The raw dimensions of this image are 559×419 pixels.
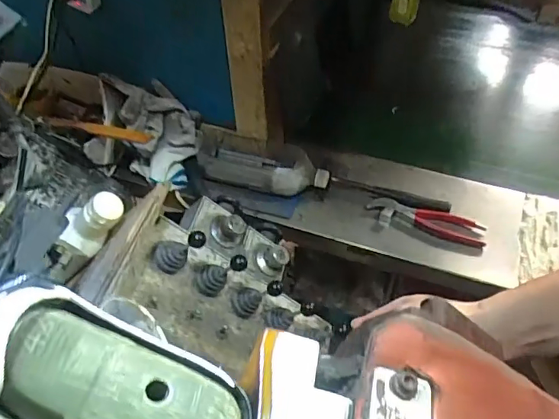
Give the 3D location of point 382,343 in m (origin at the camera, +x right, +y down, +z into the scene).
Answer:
(0.051, 0.067, 0.244)

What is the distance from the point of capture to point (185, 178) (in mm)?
913

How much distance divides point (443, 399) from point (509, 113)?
1000 mm

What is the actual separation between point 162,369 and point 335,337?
19.86 inches

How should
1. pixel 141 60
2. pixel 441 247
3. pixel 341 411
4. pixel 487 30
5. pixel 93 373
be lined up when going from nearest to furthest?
pixel 93 373 → pixel 341 411 → pixel 441 247 → pixel 141 60 → pixel 487 30

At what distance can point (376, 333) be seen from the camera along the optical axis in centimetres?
24.8

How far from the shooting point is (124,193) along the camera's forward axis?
960 mm

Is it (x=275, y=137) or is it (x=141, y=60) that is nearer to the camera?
(x=141, y=60)

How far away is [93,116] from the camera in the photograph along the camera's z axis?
1.01 metres

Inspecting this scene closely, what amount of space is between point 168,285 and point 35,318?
436mm

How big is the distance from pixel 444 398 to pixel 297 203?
650 mm

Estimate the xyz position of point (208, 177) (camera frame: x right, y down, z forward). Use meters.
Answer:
(-0.130, -0.060, 0.921)

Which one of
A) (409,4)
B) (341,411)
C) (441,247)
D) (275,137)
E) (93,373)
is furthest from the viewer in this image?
(275,137)

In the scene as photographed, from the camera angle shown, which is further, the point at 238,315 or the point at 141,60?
the point at 141,60

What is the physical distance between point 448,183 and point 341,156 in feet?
0.68

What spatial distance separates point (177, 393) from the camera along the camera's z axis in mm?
210

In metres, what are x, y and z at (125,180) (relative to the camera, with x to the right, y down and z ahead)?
(-0.293, -0.054, 0.958)

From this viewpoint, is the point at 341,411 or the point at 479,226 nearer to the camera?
the point at 341,411

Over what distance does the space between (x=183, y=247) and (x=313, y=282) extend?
550 millimetres

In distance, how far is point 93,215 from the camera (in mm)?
615

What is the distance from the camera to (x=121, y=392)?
0.659ft

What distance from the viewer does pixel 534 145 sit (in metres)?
1.07

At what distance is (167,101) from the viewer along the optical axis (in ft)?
2.99
